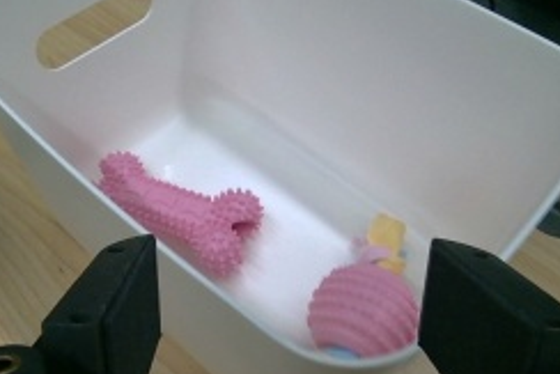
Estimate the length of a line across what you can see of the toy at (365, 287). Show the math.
Physical size ≈ 5.1 cm
Opposite edges: (312, 297), (405, 280)
Apparent size = √((405 - 312)² + (297 - 280)²) = 95 px
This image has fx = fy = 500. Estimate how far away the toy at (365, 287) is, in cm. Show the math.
Distance = focal length × physical size / apparent size = 500 × 5.1 / 95 = 26.8 cm
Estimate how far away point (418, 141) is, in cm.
28.9
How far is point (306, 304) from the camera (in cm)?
30.5
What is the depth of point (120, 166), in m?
0.325
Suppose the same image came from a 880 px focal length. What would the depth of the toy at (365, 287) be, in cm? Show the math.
Distance = focal length × physical size / apparent size = 880 × 5.1 / 95 = 47.2 cm
